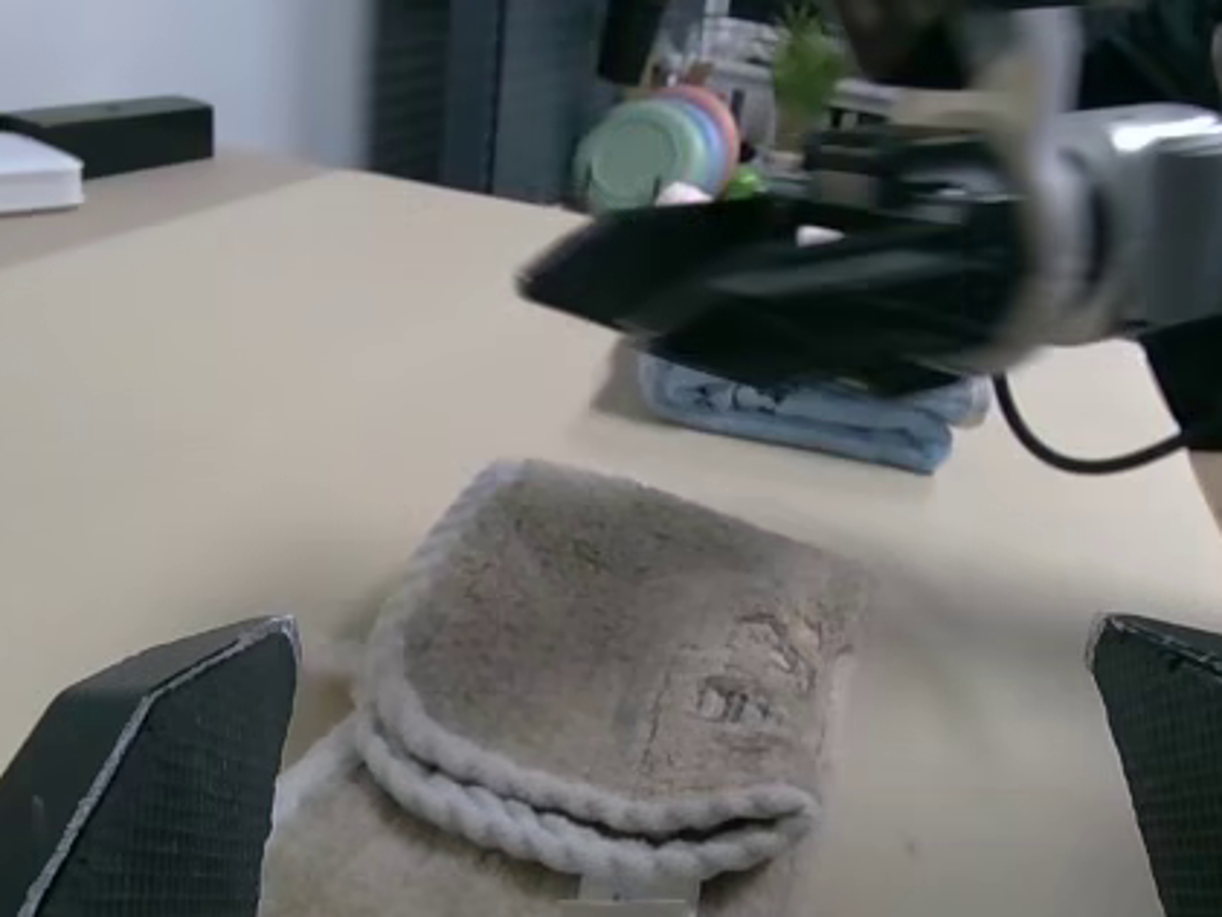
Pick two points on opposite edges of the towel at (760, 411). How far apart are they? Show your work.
Real span ≈ 13.4 cm
Edges: (645, 402), (960, 428)
Apparent span = √((960 - 645)² + (428 - 402)²) = 316 px
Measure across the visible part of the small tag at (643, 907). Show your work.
Real span ≈ 2.6 cm
Edges: (564, 905), (694, 909)
Apparent span = √((694 - 564)² + (909 - 905)²) = 130 px
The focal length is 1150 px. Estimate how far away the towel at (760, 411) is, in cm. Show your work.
Distance from the camera = focal length · real span / apparent span = 1150 · 13.4 / 316 = 48.8 cm
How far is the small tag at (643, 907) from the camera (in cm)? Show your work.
Distance from the camera = focal length · real span / apparent span = 1150 · 2.6 / 130 = 23.0 cm
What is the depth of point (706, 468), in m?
0.455
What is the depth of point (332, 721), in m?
0.268
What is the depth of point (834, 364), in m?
0.235
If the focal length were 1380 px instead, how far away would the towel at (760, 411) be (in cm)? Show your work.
Distance from the camera = focal length · real span / apparent span = 1380 · 13.4 / 316 = 58.5 cm
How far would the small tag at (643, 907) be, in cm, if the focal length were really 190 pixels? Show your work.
Distance from the camera = focal length · real span / apparent span = 190 · 2.6 / 130 = 3.8 cm
